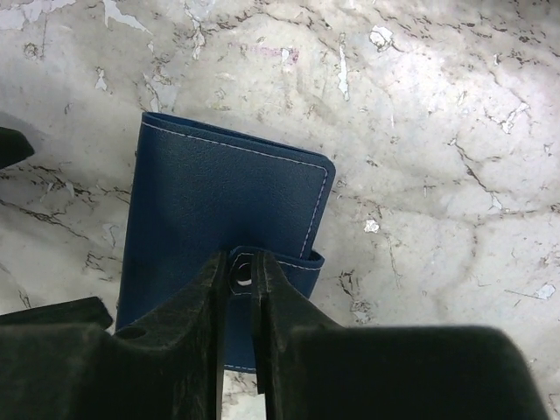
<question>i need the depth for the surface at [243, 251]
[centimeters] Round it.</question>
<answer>Close to 15 centimeters.</answer>
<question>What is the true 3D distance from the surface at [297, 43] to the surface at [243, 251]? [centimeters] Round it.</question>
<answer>I get 8 centimeters.</answer>
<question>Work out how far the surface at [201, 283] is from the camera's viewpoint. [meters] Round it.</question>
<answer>Maybe 0.11 meters.</answer>
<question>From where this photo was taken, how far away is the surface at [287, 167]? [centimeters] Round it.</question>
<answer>I'd estimate 15 centimeters.</answer>
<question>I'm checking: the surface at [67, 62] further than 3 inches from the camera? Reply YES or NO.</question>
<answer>YES</answer>
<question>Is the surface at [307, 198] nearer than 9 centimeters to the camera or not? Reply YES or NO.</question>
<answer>NO</answer>
